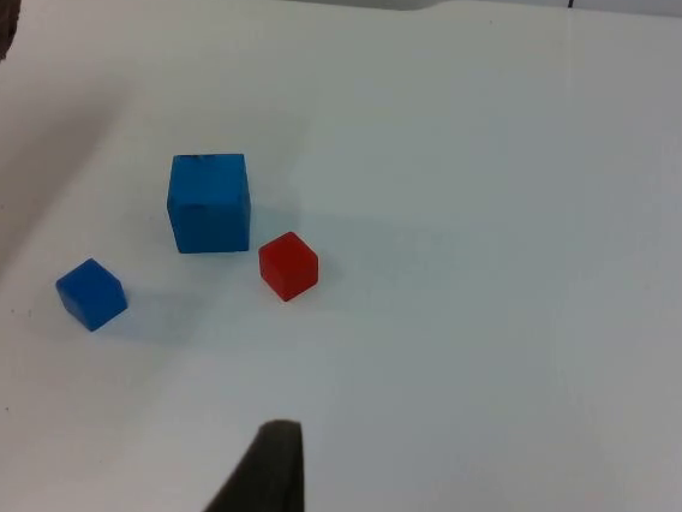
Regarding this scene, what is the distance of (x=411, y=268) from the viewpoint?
0.504m

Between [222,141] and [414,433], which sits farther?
[222,141]

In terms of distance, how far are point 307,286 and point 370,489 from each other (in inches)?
5.78

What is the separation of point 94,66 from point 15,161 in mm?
132

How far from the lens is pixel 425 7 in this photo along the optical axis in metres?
0.747

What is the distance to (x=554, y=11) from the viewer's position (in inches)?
28.12

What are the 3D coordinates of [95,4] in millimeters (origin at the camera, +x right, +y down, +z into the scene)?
(-245, -251, 739)

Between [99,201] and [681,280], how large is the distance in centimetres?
41.7

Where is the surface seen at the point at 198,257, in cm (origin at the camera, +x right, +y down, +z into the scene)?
(-10.0, 0.1, 51.4)

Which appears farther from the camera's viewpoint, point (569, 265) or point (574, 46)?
point (574, 46)

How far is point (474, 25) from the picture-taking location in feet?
2.302

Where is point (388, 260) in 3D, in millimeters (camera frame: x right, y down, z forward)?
(33, 3, 509)

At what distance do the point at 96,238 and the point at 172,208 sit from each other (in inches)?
3.26

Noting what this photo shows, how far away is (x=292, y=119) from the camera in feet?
2.015

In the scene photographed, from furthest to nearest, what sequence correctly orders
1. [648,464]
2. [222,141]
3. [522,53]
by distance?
1. [522,53]
2. [222,141]
3. [648,464]

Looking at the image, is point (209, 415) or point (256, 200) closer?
point (209, 415)

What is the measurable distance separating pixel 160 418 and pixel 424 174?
0.271 meters

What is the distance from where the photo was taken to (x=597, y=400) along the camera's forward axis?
0.433 meters

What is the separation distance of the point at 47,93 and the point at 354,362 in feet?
1.272

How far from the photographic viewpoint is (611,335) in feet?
1.521

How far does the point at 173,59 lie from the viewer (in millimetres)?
675

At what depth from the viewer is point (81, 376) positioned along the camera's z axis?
0.451 meters

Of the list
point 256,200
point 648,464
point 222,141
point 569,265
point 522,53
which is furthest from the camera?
point 522,53
